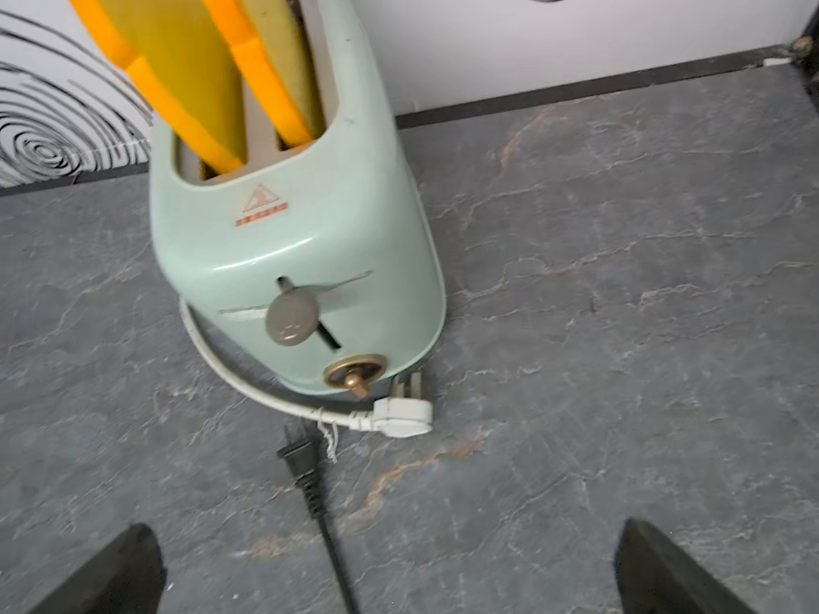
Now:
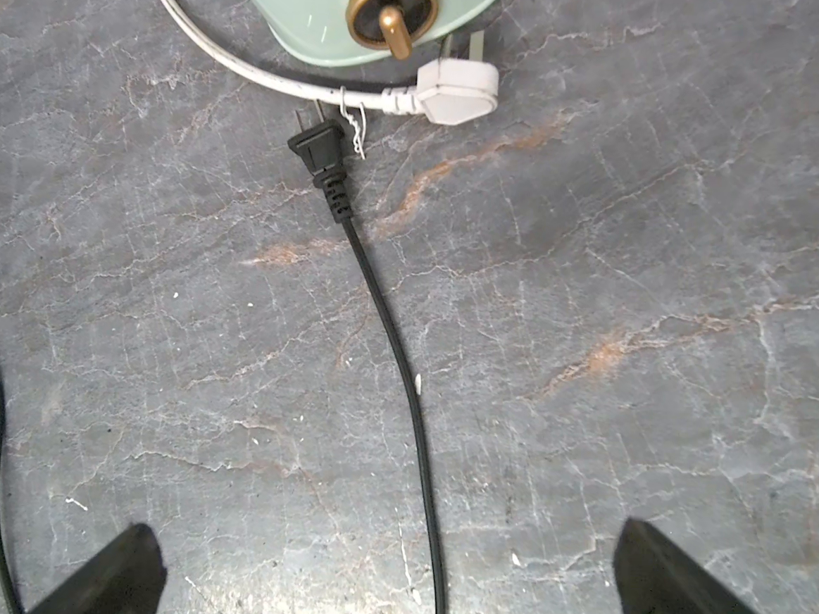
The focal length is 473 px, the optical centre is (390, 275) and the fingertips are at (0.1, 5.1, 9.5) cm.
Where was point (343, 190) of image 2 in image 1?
[318, 491]
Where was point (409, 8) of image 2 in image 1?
[365, 369]
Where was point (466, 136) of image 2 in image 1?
[413, 446]
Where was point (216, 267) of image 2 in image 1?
[208, 559]
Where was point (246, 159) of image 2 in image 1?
[243, 460]
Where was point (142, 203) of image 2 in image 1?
[152, 497]
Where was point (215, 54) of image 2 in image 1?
[225, 376]
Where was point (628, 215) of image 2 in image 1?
[536, 515]
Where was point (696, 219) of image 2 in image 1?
[585, 519]
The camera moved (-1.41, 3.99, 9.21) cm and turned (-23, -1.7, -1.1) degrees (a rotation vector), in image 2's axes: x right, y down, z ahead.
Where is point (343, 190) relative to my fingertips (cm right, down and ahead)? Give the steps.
In image 1: (318, 491)
Lens distortion: small, but non-square pixels can throw off triangulation
Depth by eye: about 23.8 cm
Right of the camera: about -2.4 cm
Down from the camera: about -4.0 cm
From the fingertips = (right, down, depth) - fingertips = (-2.4, -4.0, 23.8) - (0.1, 5.1, 9.5) = (-2.5, -9.1, 14.3) cm
Between the fingers? no
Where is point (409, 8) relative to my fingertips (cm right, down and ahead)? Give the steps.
In image 1: (365, 369)
Lens distortion: small, but non-square pixels can throw off triangulation
Depth by eye: about 19.8 cm
Right of the camera: about 0.8 cm
Down from the camera: about -10.5 cm
From the fingertips = (right, down, depth) - fingertips = (0.8, -10.5, 19.8) - (0.1, 5.1, 9.5) = (0.7, -15.6, 10.3) cm
Between the fingers? no
